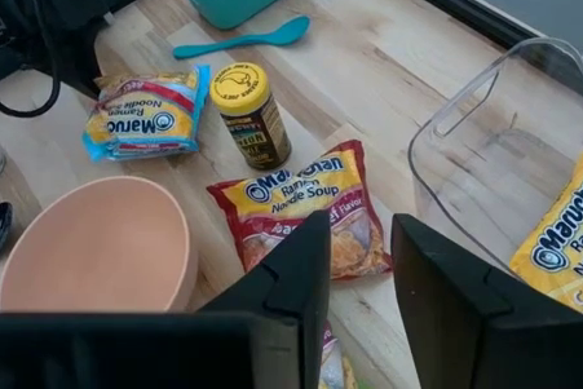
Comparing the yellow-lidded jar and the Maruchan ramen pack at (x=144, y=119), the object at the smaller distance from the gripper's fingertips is the yellow-lidded jar.
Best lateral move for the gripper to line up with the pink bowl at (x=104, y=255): left.
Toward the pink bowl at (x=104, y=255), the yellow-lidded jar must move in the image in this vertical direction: down.
